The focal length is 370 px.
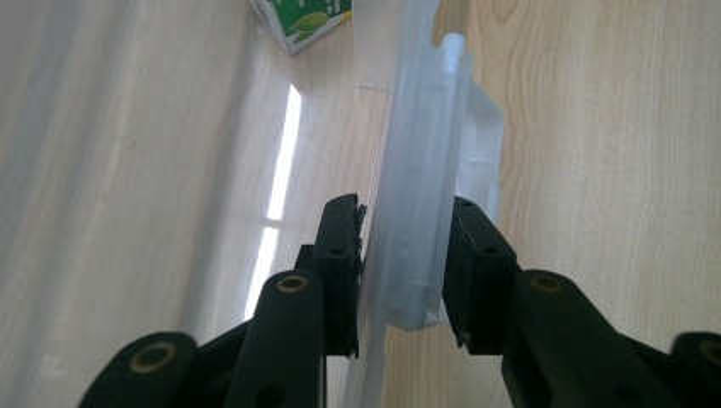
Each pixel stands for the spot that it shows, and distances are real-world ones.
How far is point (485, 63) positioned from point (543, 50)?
30mm

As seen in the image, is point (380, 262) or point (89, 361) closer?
point (380, 262)

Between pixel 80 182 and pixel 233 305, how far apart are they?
0.309 feet

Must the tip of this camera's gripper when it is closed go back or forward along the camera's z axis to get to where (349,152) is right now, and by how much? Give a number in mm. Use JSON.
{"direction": "forward", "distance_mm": 63}

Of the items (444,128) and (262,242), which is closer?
(444,128)

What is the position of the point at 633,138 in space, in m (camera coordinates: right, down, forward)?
(0.131, -0.032, 0.176)

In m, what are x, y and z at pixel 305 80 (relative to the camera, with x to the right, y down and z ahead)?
(-0.027, -0.060, 0.180)

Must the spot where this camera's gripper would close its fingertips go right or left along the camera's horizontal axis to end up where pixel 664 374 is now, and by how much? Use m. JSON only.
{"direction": "right", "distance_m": 0.039}

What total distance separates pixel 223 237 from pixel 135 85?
0.286 feet

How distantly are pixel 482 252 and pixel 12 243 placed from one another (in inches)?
8.27

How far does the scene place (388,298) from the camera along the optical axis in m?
0.08

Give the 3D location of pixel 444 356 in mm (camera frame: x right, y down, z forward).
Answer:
(38, 69, 166)

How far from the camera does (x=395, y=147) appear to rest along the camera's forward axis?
7.7cm

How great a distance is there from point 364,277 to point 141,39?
0.18 m

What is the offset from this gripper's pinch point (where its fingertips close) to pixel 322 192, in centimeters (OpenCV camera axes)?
(-2.8, -1.3, 6.1)

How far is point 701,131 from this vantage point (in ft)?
0.58

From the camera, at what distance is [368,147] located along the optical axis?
177 mm

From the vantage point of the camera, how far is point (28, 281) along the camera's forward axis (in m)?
0.17

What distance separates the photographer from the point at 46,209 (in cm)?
17.2

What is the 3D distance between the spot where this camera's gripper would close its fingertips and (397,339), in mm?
76

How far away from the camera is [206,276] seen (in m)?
0.17

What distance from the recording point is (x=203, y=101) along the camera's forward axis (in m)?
0.18

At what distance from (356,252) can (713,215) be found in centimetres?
18.9

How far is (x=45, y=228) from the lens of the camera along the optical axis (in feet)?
0.56
